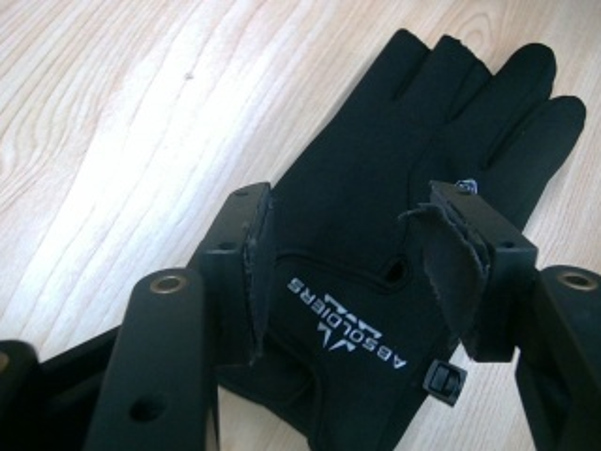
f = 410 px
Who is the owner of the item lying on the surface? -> The photo does not reveal the owner.
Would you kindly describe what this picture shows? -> The picture shows a black glove with white printed lettering lying on a light wood-grain surface, viewed from above with the two black jaws of a gripper in the foreground.
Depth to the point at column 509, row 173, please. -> Approximately 18.7 centimetres.
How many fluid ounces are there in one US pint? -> 16 US fluid ounces.
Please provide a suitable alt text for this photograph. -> A dark glove with white lettering lies on a pale wood-grain surface between the jaws of a gripper.
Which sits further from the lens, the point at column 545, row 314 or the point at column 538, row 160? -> The point at column 538, row 160.
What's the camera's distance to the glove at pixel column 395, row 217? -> Approximately 17.8 centimetres.
